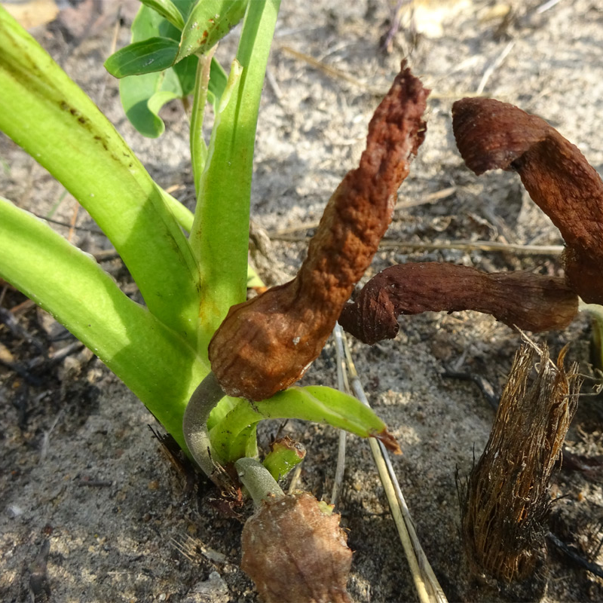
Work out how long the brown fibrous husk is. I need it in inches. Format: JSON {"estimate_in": 1.9}
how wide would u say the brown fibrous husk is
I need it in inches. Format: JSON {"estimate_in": 0.6}
